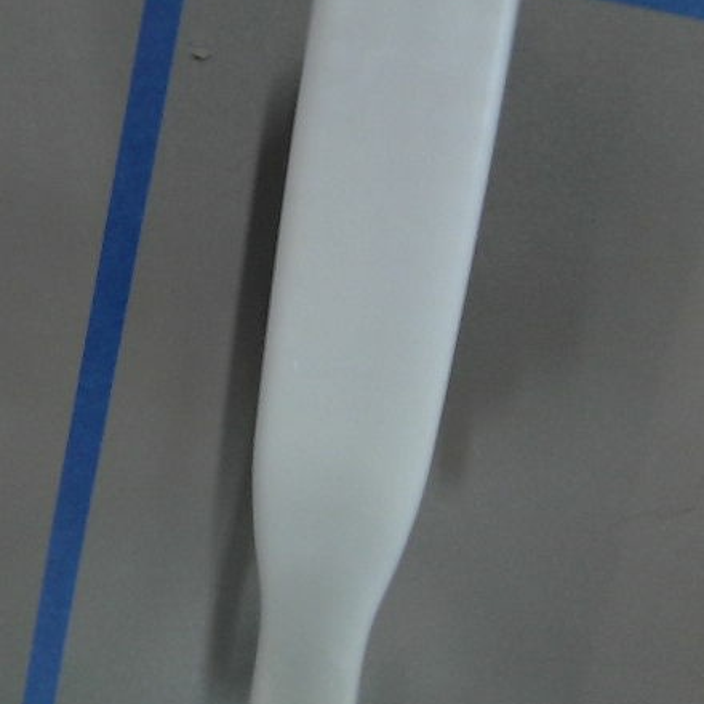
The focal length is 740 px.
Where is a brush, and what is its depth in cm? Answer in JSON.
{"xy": [388, 282], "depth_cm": 15.8}
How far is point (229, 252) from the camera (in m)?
0.204
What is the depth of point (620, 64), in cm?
18.8
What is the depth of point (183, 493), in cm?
21.8
